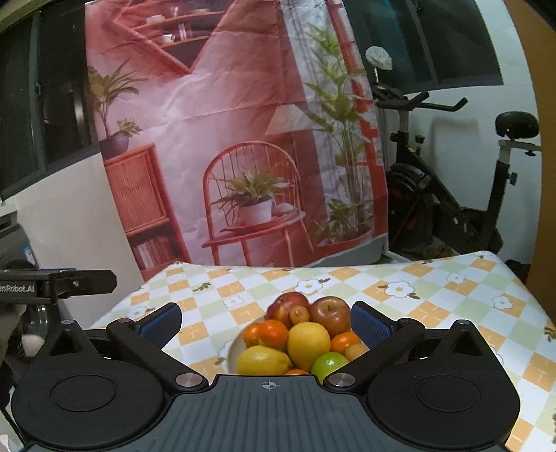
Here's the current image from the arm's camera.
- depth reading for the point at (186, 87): 33 inches.
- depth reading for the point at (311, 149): 44 inches.
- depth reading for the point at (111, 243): 48 inches.
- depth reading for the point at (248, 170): 41 inches.
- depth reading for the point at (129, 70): 29 inches.
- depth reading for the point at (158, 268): 39 inches.
